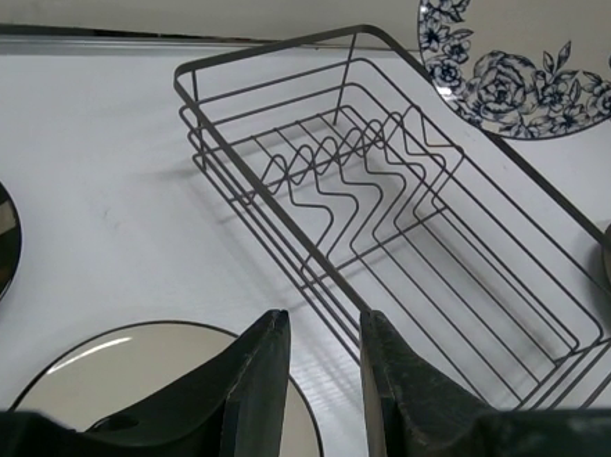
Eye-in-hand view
Measured at the fingertips, my distance to the blue floral plate at (553, 20) is 40 centimeters.
To line up with the cream tree-drawing plate at (122, 366), the gripper must shift left.
In this image, the depth of the cream tree-drawing plate at (122, 366) is roughly 39 centimeters.
